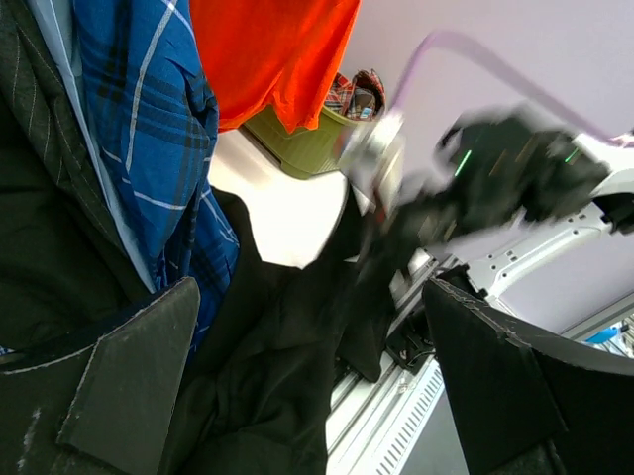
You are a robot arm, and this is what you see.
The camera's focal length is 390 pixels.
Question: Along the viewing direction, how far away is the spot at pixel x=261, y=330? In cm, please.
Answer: approximately 36.9 centimeters

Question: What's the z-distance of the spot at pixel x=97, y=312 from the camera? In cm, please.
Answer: approximately 36.4 centimeters

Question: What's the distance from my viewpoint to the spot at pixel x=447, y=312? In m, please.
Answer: approximately 0.127 meters

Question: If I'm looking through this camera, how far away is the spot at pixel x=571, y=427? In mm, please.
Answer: approximately 67 millimeters

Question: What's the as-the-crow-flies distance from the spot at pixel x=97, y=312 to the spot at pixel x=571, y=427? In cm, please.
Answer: approximately 39.3 centimeters

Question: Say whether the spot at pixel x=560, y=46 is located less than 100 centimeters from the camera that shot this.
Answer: yes

